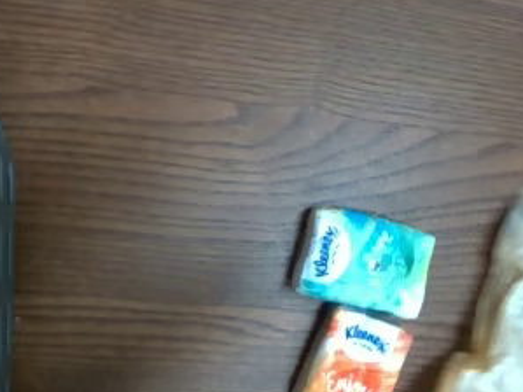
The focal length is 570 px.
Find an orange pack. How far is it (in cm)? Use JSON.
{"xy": [350, 377], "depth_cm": 32.9}
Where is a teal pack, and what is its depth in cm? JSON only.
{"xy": [362, 266], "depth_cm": 32.7}
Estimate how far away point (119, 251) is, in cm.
32.8
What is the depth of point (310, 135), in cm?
35.0
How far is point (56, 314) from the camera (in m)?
0.32
